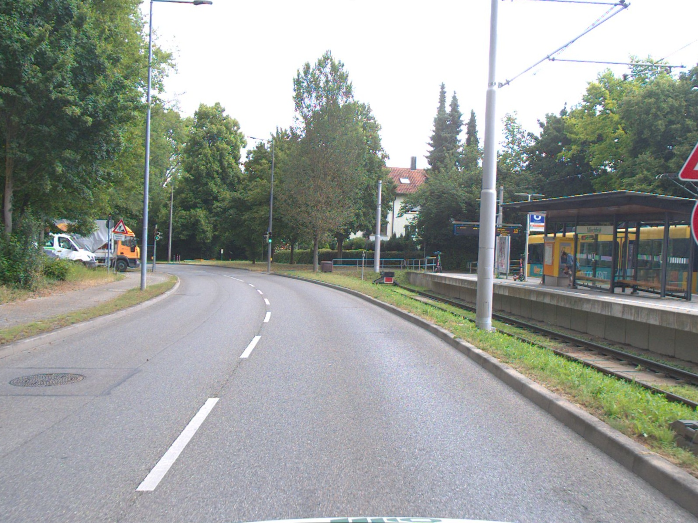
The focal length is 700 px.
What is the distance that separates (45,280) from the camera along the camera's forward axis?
69.3 ft

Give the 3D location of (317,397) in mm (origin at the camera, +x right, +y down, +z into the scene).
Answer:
(-347, 1438, 7833)

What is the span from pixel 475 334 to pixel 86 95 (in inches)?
542

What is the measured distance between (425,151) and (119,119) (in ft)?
161

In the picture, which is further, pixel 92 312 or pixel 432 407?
pixel 92 312

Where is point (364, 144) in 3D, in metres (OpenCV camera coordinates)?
(1.12, -7.81, 49.22)

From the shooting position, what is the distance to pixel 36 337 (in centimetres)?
1163

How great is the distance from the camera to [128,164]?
2472 centimetres

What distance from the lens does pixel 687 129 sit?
4226 centimetres

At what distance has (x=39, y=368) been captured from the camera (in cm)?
944

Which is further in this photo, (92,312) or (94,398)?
(92,312)

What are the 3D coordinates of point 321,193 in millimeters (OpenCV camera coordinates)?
(-1940, -4569, 49500)

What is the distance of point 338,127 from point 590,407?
42.1 metres

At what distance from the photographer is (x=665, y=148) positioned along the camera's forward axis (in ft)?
143

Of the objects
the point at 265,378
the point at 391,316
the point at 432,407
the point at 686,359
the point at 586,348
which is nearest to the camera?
the point at 432,407

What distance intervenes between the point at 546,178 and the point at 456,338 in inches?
2051

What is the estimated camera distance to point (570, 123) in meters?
60.0

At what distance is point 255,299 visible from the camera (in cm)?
2511

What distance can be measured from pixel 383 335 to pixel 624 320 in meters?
7.88

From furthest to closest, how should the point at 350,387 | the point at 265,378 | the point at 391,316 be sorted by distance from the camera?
the point at 391,316, the point at 265,378, the point at 350,387

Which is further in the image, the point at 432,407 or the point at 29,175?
the point at 29,175

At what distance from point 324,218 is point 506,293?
2409 cm

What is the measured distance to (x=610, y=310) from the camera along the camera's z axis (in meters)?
17.9
